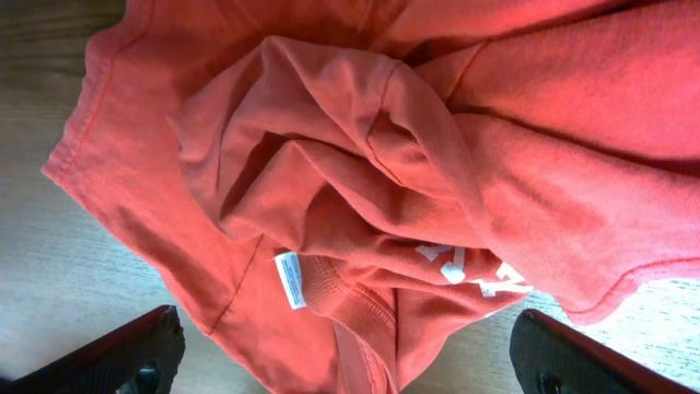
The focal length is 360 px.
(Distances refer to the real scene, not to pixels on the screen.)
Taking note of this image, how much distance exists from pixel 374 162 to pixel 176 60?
0.13 meters

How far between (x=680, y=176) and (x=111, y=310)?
362 mm

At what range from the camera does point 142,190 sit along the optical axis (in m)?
0.23

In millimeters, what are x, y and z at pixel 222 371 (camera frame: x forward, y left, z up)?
(270, 95, -134)

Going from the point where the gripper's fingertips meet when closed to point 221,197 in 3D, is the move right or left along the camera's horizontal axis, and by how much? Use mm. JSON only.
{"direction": "left", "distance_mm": 61}

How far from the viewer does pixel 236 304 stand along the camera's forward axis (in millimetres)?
238

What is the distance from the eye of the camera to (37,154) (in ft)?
0.81

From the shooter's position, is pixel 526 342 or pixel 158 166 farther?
pixel 158 166

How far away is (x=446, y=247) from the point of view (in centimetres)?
15.6

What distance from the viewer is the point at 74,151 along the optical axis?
235 millimetres

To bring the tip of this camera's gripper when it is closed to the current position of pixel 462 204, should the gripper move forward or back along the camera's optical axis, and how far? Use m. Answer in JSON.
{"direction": "forward", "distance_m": 0.041}

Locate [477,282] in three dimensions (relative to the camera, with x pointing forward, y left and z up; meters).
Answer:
(0.159, -0.059, -0.039)

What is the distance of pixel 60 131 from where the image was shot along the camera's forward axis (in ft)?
0.76

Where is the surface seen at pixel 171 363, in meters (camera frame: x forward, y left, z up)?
(0.090, 0.045, -0.043)

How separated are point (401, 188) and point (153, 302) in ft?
0.72

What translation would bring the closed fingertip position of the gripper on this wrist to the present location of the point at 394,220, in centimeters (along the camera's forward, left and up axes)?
(5.3, -2.0, 2.5)

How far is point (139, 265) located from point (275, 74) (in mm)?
187

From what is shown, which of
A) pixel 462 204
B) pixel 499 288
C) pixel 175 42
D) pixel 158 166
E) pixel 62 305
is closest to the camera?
pixel 462 204

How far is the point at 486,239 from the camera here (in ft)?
0.46

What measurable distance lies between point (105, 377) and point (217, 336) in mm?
196

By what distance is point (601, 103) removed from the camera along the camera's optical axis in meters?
0.13

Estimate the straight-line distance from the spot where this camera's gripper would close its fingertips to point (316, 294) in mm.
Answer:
88

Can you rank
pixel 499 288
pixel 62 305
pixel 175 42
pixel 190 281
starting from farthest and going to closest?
pixel 62 305 > pixel 190 281 > pixel 175 42 > pixel 499 288

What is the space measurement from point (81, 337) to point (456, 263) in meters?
0.34

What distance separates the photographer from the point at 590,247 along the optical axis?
0.14m

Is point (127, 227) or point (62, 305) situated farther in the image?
point (62, 305)

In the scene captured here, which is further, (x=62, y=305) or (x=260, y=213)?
(x=62, y=305)
